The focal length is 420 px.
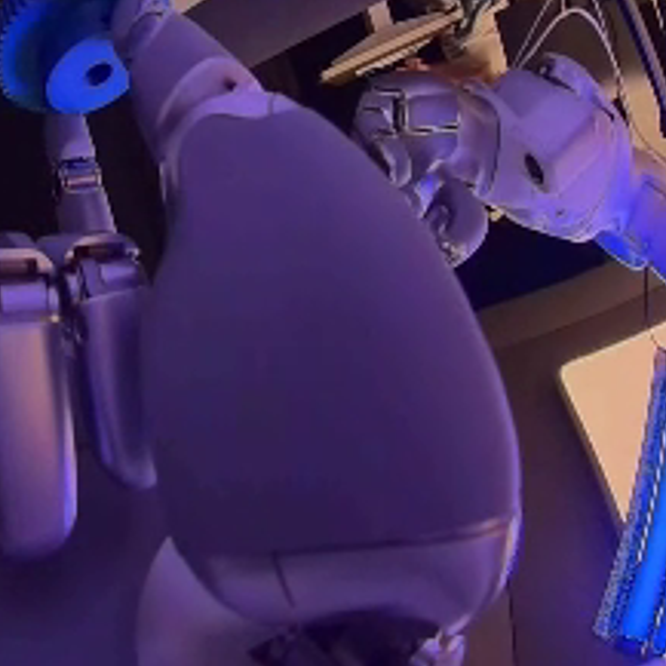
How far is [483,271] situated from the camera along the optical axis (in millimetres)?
2910

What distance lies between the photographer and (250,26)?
401 mm

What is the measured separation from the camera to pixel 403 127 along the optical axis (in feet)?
0.818

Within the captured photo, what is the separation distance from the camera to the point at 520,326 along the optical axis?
2677mm

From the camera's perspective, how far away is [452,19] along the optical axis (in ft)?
4.553

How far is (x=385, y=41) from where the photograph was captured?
1.421 meters

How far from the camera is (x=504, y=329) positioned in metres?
2.721
